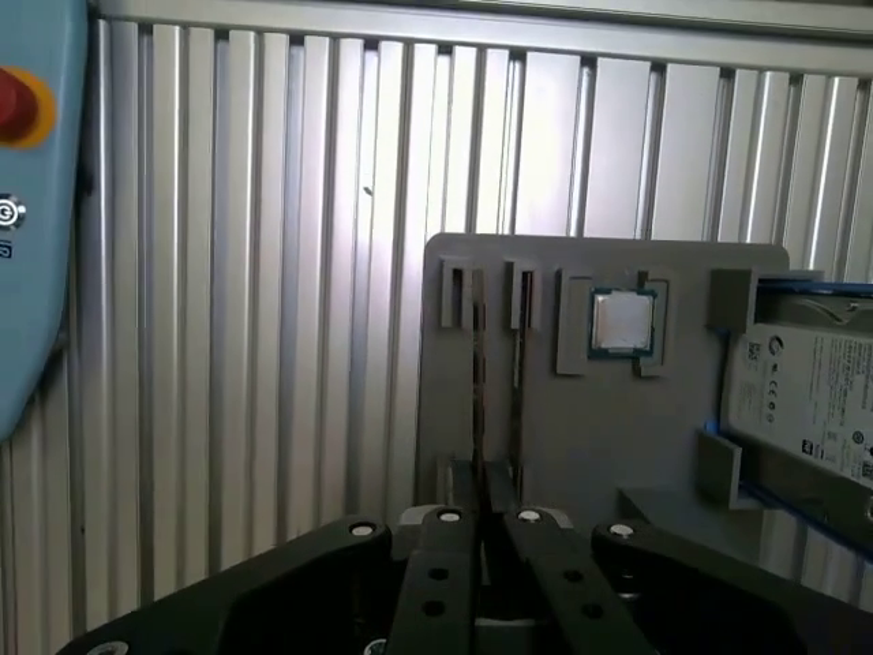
What's the grasp width for the square silver processor? approximately 3.2 centimetres
